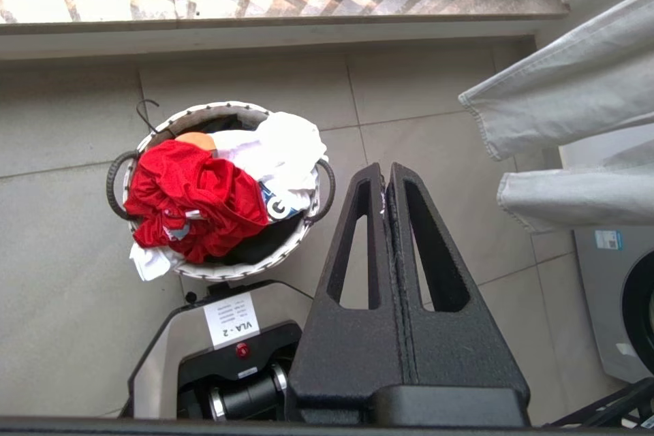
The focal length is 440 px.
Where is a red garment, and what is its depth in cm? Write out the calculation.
Pixel: (185, 181)
Edge pixels: (131, 183), (263, 228)
Apparent size = √((263 - 131)² + (228 - 183)²) = 139 px
Real size ≈ 25.3 cm
Distance from the camera = focal length · real size / apparent size = 440 · 25.3 / 139 = 80.1 cm
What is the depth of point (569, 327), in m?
1.764
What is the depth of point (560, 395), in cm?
173.0
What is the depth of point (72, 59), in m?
1.095
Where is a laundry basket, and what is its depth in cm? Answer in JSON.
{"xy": [210, 271], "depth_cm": 92.0}
